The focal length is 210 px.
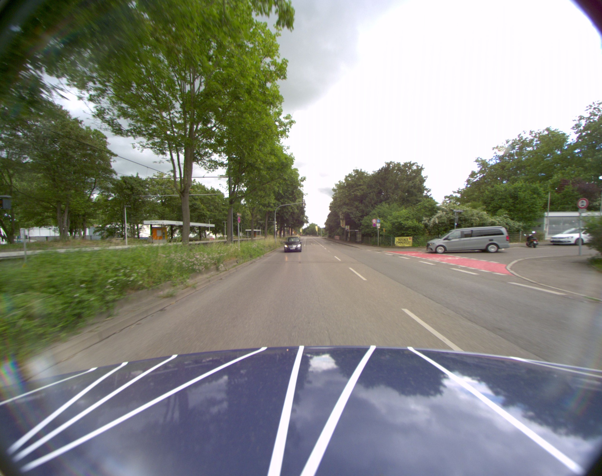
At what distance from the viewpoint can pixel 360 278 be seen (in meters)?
8.70

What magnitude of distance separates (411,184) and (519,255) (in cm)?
2280

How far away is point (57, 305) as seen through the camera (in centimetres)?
338

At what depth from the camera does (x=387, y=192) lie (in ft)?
113

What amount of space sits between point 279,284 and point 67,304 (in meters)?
5.16

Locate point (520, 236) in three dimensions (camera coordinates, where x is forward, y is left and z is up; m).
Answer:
(20.63, -21.30, 0.42)

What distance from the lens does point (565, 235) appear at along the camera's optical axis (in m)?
17.9

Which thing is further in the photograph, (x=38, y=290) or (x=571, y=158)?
(x=571, y=158)

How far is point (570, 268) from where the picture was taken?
376 inches

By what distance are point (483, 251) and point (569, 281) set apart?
29.2 ft

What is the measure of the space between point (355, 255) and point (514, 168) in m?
50.8

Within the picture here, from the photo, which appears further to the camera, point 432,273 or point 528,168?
point 528,168

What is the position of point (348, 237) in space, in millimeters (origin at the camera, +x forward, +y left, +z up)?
(48959, -10812, 705)

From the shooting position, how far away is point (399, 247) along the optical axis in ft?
77.5

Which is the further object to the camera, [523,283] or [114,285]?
[523,283]

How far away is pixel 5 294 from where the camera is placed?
3323 millimetres

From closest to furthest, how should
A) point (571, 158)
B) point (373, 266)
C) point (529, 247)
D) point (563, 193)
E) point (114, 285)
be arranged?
point (114, 285), point (373, 266), point (529, 247), point (563, 193), point (571, 158)

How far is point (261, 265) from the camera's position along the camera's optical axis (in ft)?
43.1

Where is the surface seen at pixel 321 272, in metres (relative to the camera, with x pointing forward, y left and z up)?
(10.28, -0.91, -1.55)

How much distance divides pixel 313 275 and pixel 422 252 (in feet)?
49.1

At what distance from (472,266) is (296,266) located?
9.61 m

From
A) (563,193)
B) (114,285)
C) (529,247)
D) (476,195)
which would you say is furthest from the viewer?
(476,195)

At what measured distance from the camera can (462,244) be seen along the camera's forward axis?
1619 cm
